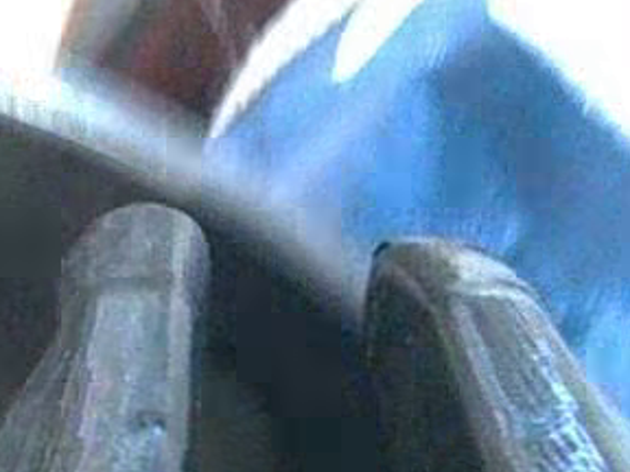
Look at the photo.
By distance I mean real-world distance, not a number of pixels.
Q: Calculate the distance from point [75, 376] to point [390, 361].
A: 1.3 in
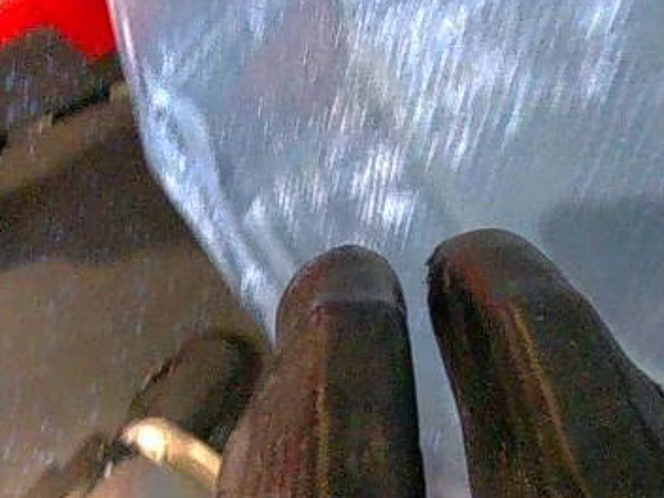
Q: Calculate the distance from point [336, 455] to point [642, 414].
A: 1.0 in
